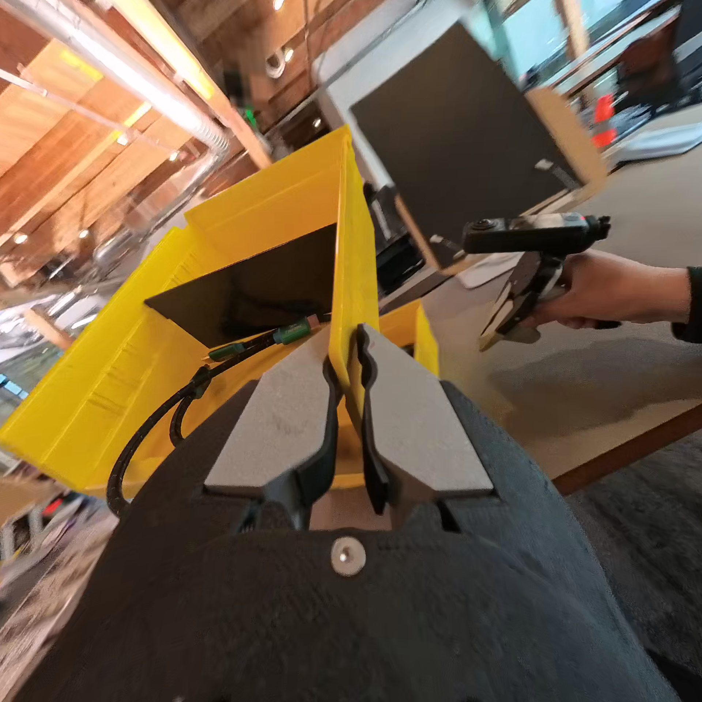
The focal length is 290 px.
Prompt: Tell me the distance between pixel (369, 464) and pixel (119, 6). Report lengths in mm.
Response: About 3499 millimeters.

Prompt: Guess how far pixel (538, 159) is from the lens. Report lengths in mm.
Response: About 555 millimeters.

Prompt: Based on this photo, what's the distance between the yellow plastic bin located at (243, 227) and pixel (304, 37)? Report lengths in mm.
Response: About 6718 millimeters.

